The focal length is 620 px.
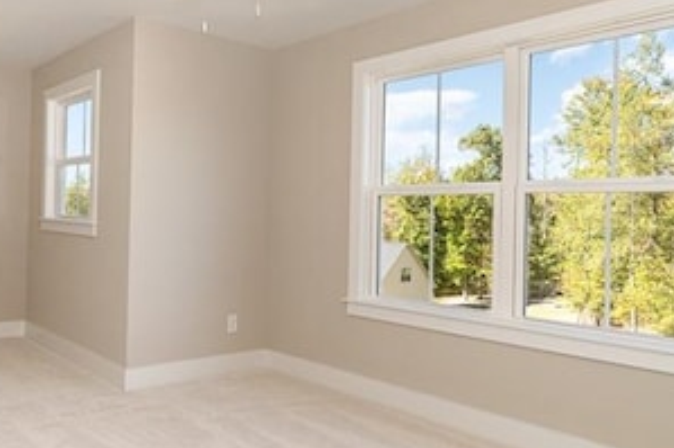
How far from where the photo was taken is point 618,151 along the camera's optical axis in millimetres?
3308

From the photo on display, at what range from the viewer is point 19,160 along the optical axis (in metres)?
5.08

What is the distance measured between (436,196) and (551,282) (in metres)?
0.80

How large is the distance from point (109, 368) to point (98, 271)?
692mm

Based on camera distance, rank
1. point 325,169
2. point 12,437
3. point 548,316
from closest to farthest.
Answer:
point 12,437 → point 548,316 → point 325,169

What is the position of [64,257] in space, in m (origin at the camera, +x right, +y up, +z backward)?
(-2.18, -0.27, -4.59)

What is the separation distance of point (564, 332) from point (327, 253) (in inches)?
61.5

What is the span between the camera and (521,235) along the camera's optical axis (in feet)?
11.7

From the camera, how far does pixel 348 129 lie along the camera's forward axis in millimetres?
4263

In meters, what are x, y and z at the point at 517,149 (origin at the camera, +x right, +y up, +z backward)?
(0.88, 0.40, -3.56)

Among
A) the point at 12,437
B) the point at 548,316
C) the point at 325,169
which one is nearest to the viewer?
the point at 12,437

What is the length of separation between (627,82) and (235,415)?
260cm

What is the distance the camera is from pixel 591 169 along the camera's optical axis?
3380 millimetres

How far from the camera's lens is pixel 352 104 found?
4221mm

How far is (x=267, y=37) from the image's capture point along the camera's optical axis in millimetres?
4427

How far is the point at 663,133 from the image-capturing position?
321 cm

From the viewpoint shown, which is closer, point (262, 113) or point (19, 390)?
point (19, 390)

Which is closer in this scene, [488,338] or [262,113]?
[488,338]

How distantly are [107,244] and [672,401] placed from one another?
3.19m

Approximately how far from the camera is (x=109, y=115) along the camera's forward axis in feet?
13.4

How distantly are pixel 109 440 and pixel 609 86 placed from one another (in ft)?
9.81

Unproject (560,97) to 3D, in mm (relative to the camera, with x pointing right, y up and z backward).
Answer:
(1060, 646, -3487)

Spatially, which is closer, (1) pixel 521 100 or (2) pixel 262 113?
(1) pixel 521 100
